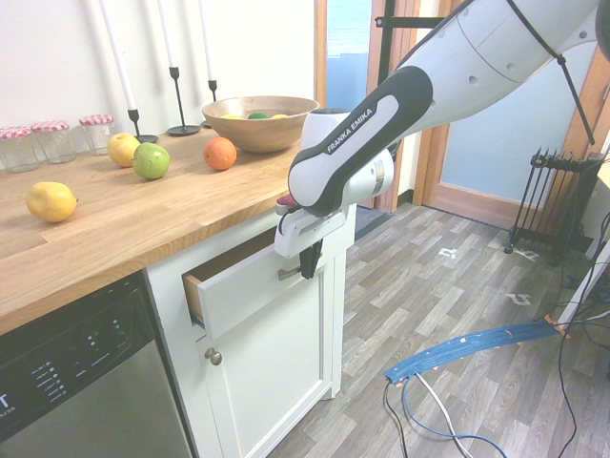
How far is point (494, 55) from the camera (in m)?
0.38
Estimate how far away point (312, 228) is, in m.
0.70
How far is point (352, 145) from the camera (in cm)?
47.3
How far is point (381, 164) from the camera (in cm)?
56.9
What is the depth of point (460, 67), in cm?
39.9
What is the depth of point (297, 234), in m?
0.67
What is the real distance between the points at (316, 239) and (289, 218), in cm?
10.1
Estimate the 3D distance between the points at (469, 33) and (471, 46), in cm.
1.3
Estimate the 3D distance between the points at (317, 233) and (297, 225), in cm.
8.0
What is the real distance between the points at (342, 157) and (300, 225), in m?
0.20
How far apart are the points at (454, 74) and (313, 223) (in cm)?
36.6
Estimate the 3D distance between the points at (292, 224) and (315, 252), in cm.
13.8
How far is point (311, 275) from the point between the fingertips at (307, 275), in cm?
1.4
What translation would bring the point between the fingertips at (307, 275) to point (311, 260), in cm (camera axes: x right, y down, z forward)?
0.8, -3.4, -3.7
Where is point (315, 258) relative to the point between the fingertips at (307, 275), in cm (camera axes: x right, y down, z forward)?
1.6, -3.9, -2.8
